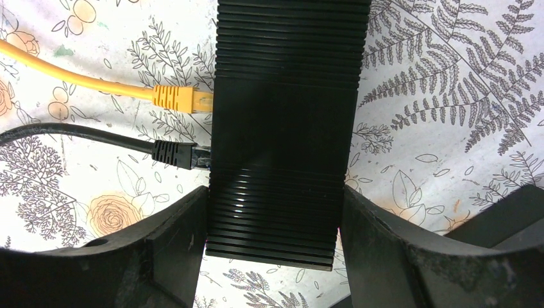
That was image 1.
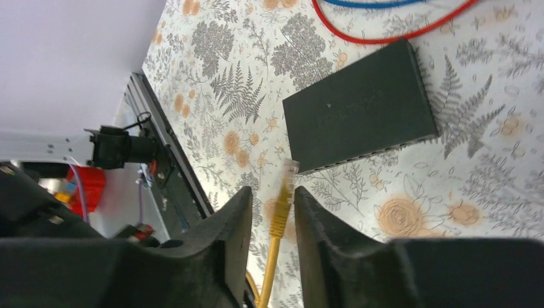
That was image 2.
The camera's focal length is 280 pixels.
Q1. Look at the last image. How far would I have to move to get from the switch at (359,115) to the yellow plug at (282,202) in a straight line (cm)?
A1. Approximately 17.5 cm.

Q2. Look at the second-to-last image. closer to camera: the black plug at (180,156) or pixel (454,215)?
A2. The black plug at (180,156).

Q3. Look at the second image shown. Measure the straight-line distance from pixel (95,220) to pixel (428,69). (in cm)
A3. Approximately 108.1 cm.

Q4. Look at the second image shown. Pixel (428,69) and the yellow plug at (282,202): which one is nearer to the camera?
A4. The yellow plug at (282,202).

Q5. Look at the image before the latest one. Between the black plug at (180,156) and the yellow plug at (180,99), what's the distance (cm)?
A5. Approximately 2.9 cm.

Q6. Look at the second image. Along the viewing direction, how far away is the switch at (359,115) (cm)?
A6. Approximately 28.8 cm.

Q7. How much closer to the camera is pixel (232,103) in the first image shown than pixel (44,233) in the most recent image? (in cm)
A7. 8.3 cm.

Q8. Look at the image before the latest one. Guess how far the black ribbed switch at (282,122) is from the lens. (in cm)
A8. Approximately 12.3 cm.

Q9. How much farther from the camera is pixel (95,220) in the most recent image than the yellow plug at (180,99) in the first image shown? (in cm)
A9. 82.0 cm.

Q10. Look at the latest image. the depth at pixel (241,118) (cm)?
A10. Approximately 45.8 cm.

